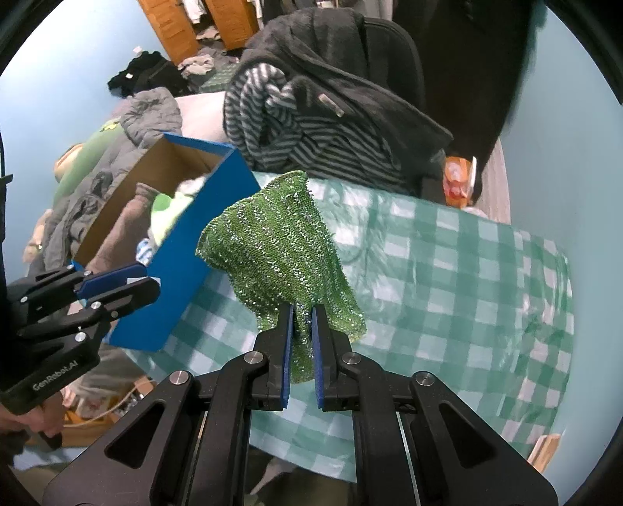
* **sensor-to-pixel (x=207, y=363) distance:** 28.2 cm
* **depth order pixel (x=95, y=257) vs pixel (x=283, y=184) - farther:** pixel (x=95, y=257)
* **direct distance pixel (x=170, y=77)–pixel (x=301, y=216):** 215.9 cm
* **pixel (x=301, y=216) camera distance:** 11.9 cm
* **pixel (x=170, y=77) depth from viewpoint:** 136.1 cm
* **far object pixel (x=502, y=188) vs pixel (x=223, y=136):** pixel (x=223, y=136)
